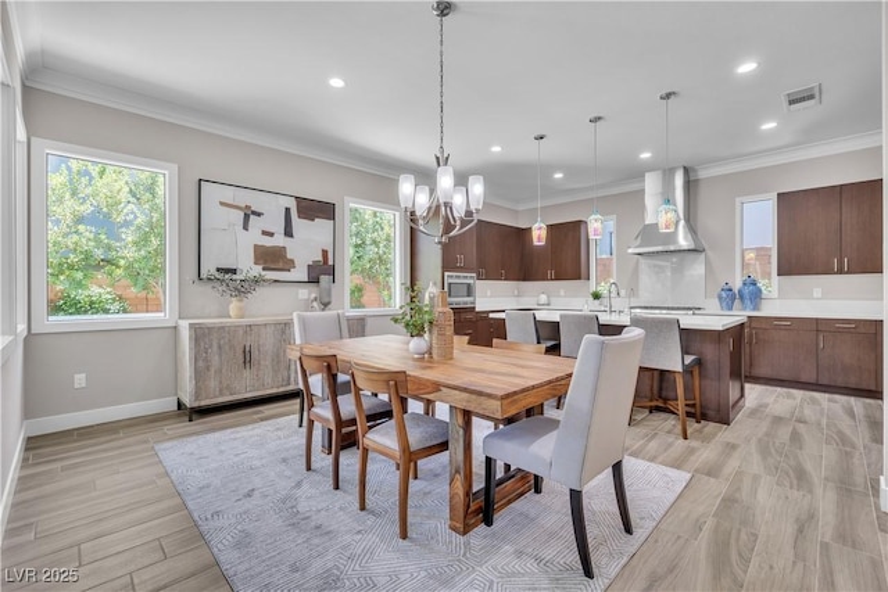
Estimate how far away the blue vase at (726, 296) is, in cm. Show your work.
Opposite edges: (726, 281), (726, 311)
True size ~ 37.6 cm
Size in pixels = 311 - 281 = 30 px
Focal length ~ 410 px
Depth = focal length * true size / size in pixels = 410 * 37.6 / 30 = 513.9 cm
